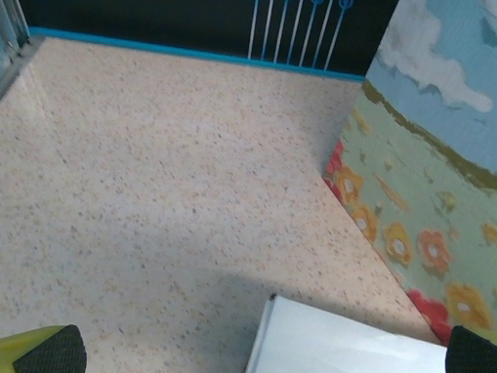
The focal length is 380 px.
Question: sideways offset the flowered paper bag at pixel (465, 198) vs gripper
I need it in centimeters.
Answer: right by 13.3 centimeters

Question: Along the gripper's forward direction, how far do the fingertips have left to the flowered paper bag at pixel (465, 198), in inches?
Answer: 6.4 inches

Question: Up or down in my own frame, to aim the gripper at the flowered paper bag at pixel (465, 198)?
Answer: down

